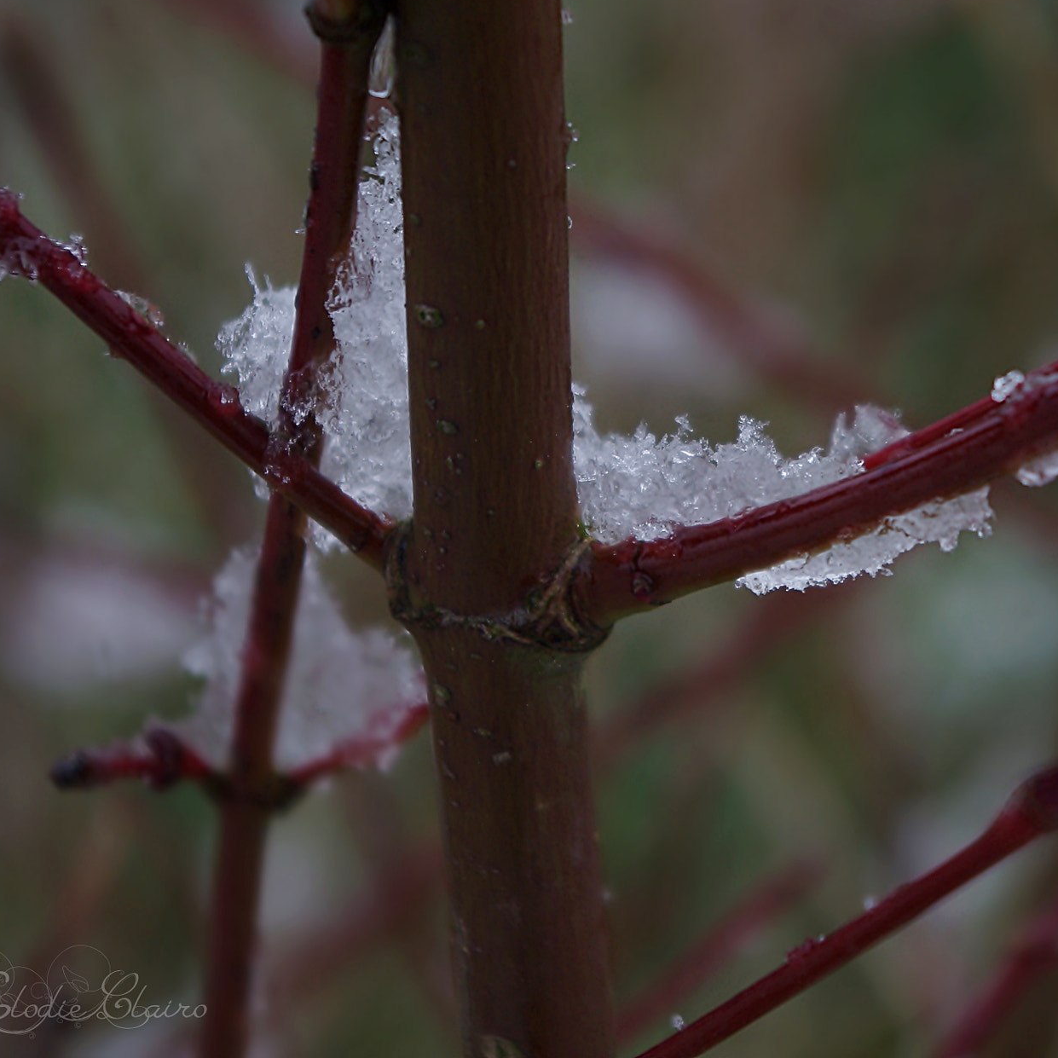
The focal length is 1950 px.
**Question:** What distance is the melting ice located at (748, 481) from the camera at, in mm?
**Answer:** 112 mm

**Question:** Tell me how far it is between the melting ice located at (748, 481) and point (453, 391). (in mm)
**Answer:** 19 mm

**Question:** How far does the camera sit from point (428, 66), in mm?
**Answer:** 96 mm

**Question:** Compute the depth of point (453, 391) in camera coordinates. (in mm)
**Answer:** 101 mm

